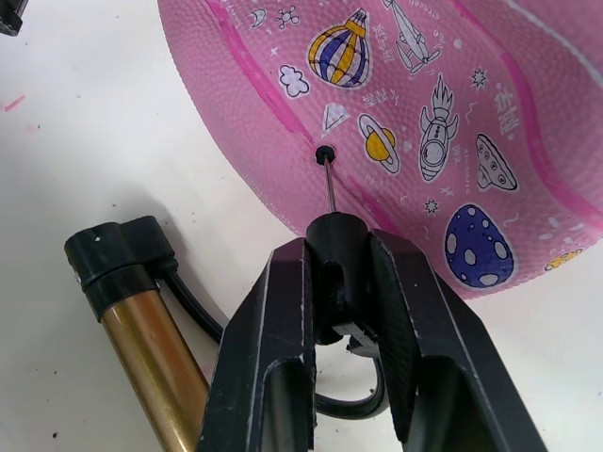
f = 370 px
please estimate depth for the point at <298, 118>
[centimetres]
11.7 centimetres
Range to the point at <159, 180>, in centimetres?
21.6 centimetres
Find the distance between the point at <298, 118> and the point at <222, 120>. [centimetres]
3.0 centimetres
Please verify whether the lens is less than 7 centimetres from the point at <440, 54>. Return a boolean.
false
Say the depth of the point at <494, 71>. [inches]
3.4 inches
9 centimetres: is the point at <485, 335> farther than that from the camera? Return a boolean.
false
